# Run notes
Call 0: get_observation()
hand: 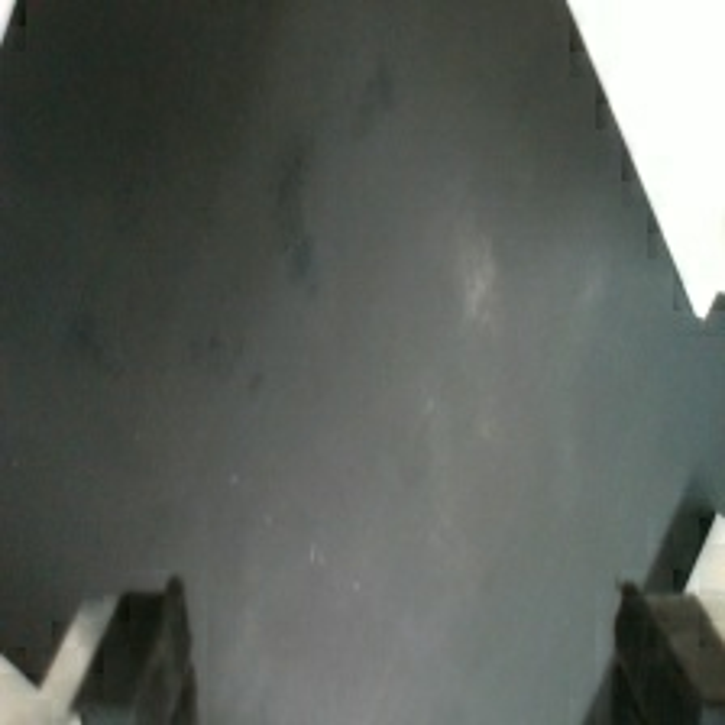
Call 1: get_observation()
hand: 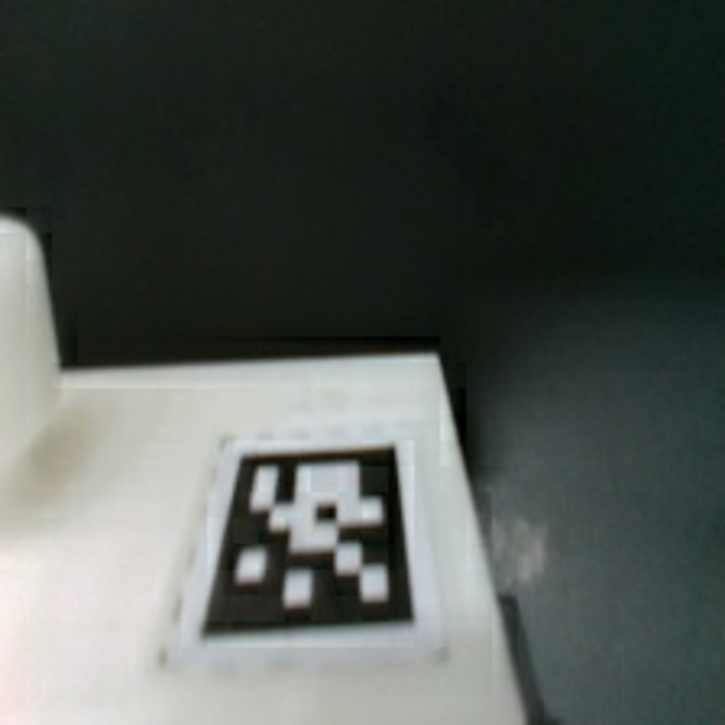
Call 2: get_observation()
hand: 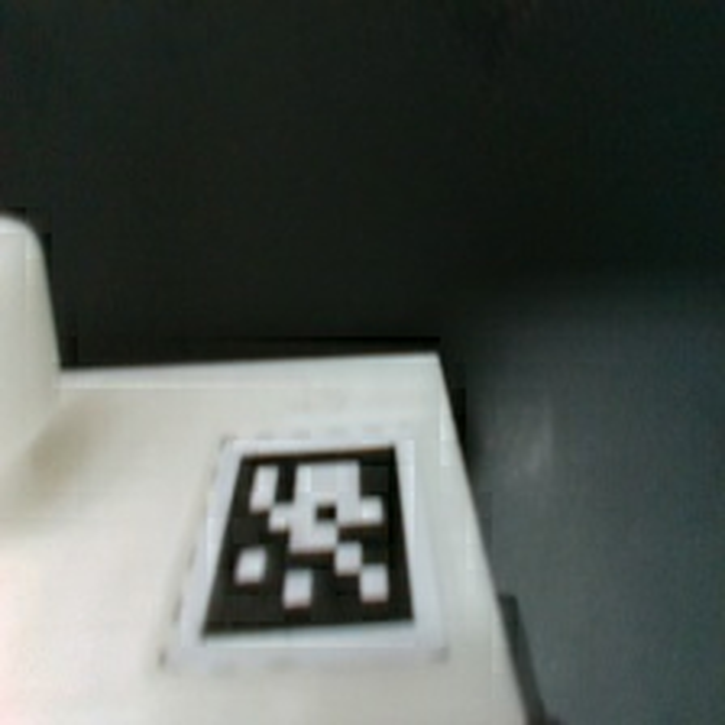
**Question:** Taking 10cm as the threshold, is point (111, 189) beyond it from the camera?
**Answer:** no

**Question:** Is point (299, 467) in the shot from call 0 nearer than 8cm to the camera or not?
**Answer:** no

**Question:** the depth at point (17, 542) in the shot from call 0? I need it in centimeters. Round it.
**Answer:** 13cm

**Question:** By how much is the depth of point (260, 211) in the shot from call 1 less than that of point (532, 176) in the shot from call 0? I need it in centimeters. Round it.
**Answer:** 8cm

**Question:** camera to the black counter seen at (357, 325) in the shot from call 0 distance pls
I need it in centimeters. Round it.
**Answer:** 15cm

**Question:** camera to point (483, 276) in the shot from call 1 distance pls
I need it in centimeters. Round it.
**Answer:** 8cm

